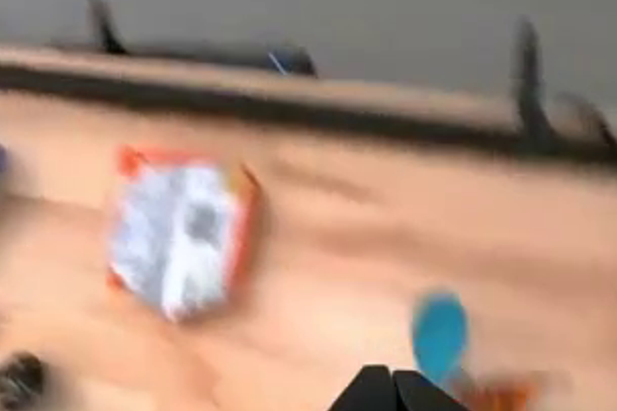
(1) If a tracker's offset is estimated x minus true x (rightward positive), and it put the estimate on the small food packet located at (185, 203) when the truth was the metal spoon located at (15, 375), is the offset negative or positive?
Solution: positive
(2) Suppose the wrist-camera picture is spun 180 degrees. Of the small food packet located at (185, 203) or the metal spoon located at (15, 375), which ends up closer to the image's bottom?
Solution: the small food packet
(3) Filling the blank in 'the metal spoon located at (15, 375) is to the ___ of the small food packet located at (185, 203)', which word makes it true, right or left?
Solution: left
